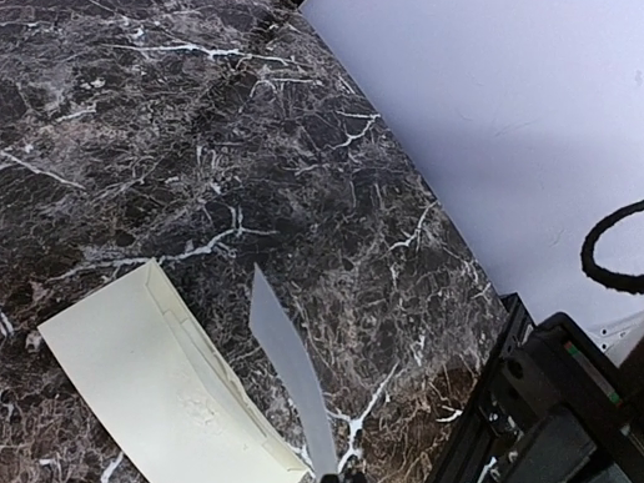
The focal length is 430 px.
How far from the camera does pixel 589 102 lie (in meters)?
0.561

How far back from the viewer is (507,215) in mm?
702

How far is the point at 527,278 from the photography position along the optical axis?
0.717 meters

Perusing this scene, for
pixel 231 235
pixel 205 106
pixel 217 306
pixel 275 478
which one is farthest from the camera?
pixel 205 106

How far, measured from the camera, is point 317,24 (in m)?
0.783

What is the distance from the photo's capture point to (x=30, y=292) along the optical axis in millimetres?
255

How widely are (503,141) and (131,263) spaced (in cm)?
60.2

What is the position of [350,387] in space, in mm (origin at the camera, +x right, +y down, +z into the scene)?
(27, 143, 402)

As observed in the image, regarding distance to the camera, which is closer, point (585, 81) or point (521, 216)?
point (585, 81)

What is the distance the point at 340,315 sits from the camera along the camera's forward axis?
0.438m

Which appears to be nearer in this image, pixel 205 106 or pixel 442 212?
pixel 205 106

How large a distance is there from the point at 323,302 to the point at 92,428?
25.4 centimetres

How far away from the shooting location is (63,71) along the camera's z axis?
345 mm

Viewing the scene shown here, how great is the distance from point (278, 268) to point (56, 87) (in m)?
0.282

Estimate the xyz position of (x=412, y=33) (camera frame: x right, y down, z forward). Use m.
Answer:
(0.157, -0.371, 0.689)

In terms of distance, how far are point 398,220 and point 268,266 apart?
0.245m

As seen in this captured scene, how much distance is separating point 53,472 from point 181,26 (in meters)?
0.503

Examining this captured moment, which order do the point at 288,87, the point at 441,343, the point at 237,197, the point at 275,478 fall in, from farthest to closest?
the point at 288,87 → the point at 441,343 → the point at 237,197 → the point at 275,478

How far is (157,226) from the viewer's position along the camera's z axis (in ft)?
1.142

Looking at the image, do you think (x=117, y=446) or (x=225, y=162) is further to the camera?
(x=225, y=162)

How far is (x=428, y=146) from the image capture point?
74.4cm

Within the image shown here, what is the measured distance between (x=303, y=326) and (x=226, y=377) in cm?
10.1

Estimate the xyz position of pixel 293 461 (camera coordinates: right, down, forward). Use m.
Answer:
(-0.024, 0.182, 0.325)
